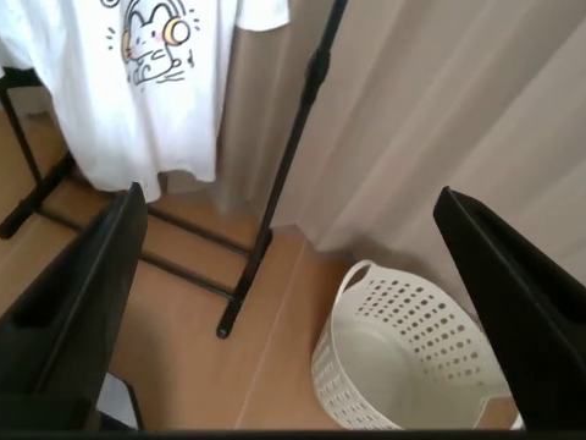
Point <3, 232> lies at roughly 43.7 inches from the camera.
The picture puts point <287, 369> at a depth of 44.3 inches.
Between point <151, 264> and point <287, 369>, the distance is 20.2 inches.
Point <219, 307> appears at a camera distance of 45.9 inches.
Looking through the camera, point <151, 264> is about 46.4 inches away.
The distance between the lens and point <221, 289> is 46.6 inches.
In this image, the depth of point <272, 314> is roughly 47.2 inches.
